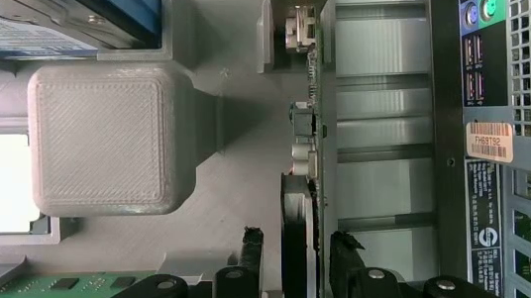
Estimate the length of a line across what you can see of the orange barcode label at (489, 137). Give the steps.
Real span ≈ 1.7 cm
Opposite edges: (489, 123), (489, 159)
Apparent span = 159 − 123 = 36 px
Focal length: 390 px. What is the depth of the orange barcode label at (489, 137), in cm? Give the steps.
Distance = focal length × real span / apparent span = 390 × 1.7 / 36 = 18.4 cm
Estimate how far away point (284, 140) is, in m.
0.213
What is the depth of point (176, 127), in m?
0.073
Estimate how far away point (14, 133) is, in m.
0.194
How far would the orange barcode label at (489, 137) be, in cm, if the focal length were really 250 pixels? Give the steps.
Distance = focal length × real span / apparent span = 250 × 1.7 / 36 = 11.8 cm
